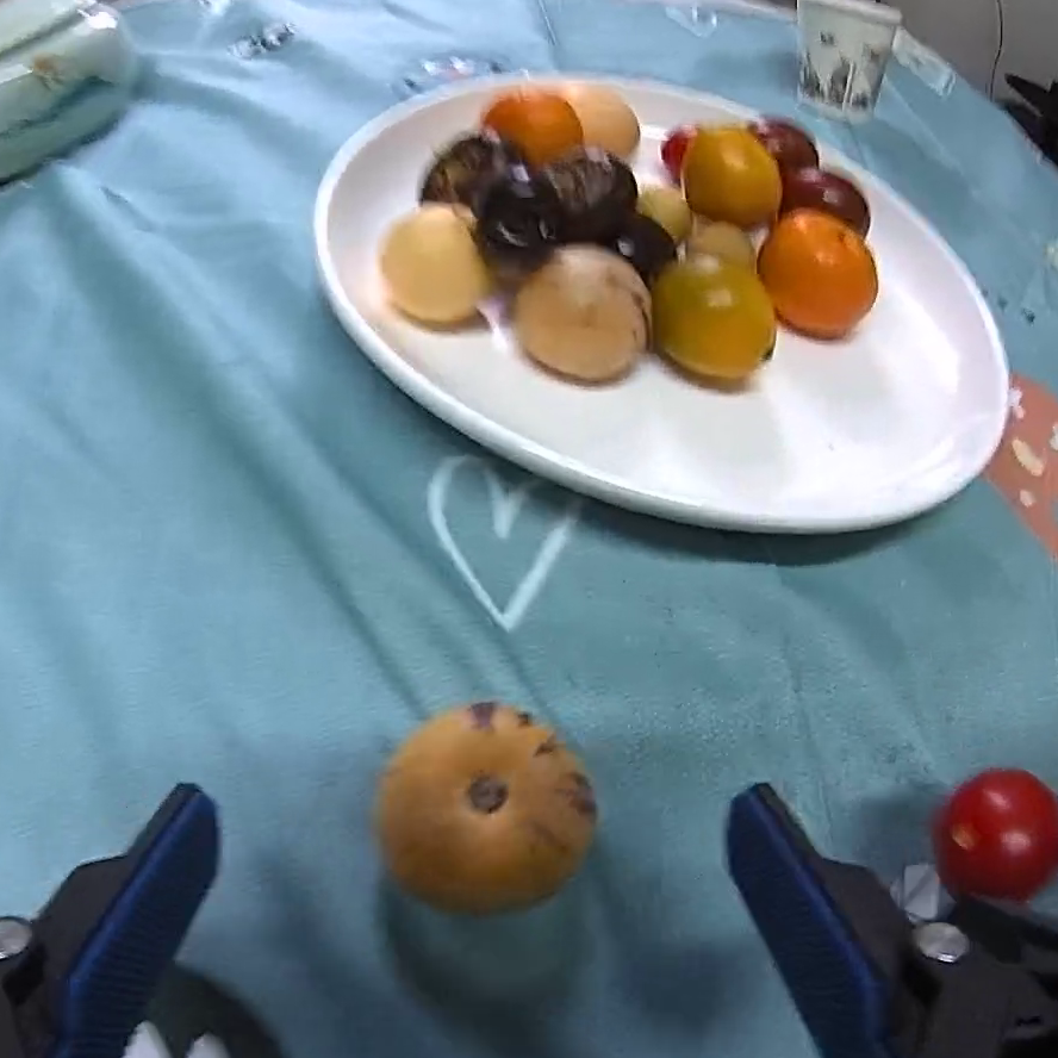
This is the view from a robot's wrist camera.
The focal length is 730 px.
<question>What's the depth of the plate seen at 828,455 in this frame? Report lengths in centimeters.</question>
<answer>20.9</answer>
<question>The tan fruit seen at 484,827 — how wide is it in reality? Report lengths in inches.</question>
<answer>1.7</answer>
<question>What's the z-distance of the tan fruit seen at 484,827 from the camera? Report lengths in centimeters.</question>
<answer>13.5</answer>
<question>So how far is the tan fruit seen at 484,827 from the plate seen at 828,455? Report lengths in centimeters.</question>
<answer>15.9</answer>
